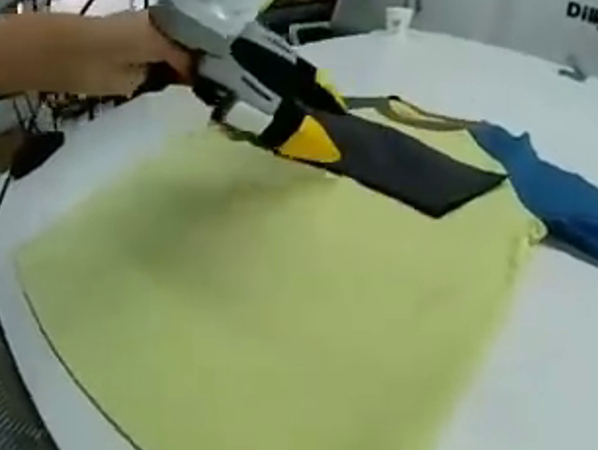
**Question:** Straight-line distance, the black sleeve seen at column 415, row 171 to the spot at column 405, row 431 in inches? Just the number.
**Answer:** 9.1

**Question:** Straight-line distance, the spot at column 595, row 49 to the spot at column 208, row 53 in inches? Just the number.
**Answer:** 106.0

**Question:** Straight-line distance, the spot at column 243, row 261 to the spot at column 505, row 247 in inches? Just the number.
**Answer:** 6.8

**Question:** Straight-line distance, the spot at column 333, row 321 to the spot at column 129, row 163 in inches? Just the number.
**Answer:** 13.0

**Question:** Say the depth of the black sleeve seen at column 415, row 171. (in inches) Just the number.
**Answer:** 13.2

